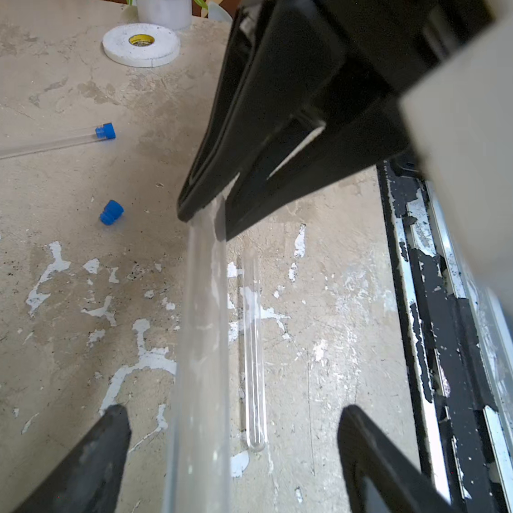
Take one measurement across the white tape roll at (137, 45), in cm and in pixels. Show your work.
Actual size ≈ 11.8 cm
Edges: (103, 45), (179, 45)
Apparent size = 179 - 103 = 76 px
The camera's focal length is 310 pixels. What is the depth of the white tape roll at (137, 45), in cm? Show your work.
Depth = focal length * actual size / apparent size = 310 * 11.8 / 76 = 48.1 cm
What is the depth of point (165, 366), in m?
0.234
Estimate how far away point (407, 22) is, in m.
0.077
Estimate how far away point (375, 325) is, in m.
0.267
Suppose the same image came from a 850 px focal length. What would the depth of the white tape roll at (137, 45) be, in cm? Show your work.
Depth = focal length * actual size / apparent size = 850 * 11.8 / 76 = 132.0 cm
